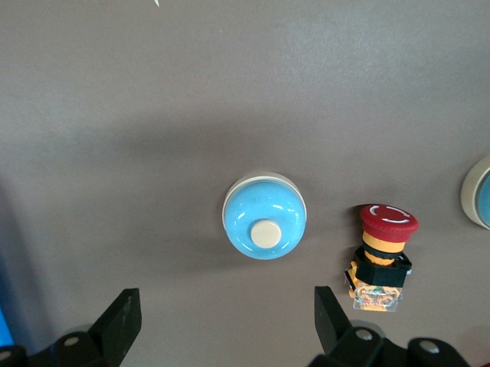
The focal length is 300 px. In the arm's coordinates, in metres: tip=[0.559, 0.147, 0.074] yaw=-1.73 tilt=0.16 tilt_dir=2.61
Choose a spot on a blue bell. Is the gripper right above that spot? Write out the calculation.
Blue bell: pixel (264, 217)
Where the gripper would land: (234, 250)
Offset right in the picture ≈ 0.021 m
Offset up in the picture ≈ 0.028 m
Picture right, in the arm's axes = (cos(yaw), sin(yaw)) = (cos(-1.73), sin(-1.73)) = (-0.159, -0.987)
Picture up, in the arm's axes = (-sin(yaw), cos(yaw)) = (0.987, -0.159)
Move = offset right × picture right + offset up × picture up = 0.021 × (-0.159, -0.987) + 0.028 × (0.987, -0.159) = (0.024, -0.025) m
New position = tip + move = (0.559, 0.147) + (0.024, -0.025) = (0.583, 0.122) m
Length of the move = √(0.024² + (-0.025)²) = 0.035 m
Lined up (within 0.02 m)? 0.035 ≥ 0.02, so no
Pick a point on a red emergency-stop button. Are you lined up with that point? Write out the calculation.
Red emergency-stop button: pixel (381, 252)
Where the gripper would land: (234, 250)
Offset right in the picture ≈ 0.105 m
Offset up in the picture ≈ -0.002 m
Picture right, in the arm's axes = (cos(yaw), sin(yaw)) = (cos(-1.73), sin(-1.73)) = (-0.159, -0.987)
Picture up, in the arm's axes = (-sin(yaw), cos(yaw)) = (0.987, -0.159)
Move = offset right × picture right + offset up × picture up = 0.105 × (-0.159, -0.987) + (-0.002) × (0.987, -0.159) = (-0.019, -0.103) m
New position = tip + move = (0.559, 0.147) + (-0.019, -0.103) = (0.540, 0.044) m
Length of the move = √((-0.019)² + (-0.103)²) = 0.105 m
Lined up (within 0.02 m)? 0.105 ≥ 0.02, so no
